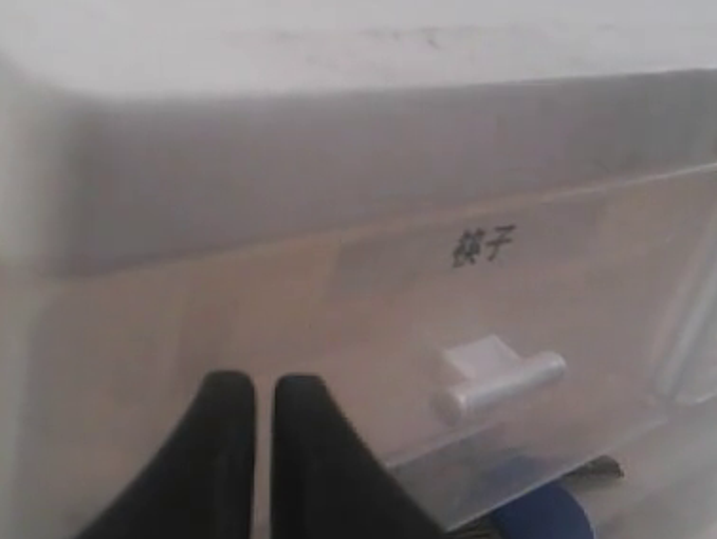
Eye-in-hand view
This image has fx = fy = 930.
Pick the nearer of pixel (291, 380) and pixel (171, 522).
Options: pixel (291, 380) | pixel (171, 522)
pixel (171, 522)
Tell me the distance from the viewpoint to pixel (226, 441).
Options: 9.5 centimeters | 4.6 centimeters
9.5 centimeters
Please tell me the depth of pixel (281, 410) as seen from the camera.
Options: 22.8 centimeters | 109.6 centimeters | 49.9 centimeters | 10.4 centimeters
10.4 centimeters
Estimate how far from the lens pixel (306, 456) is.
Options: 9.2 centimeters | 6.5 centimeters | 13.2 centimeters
9.2 centimeters
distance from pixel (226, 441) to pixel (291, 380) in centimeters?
2.0 centimeters
